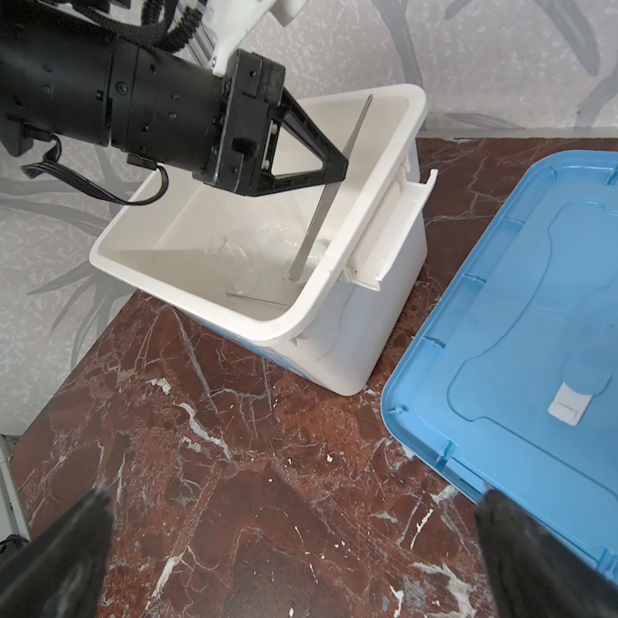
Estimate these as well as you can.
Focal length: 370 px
Operator: So if the arm pushes the gripper 40 centimetres forward, do the fingertips end up past the white bin at column 322, row 333 or not?
A) No
B) Yes
Robot: B)
Operator: In this image, should the gripper shift left or right to narrow the gap between itself and the white bin at column 322, row 333?
A) left
B) right
Robot: B)
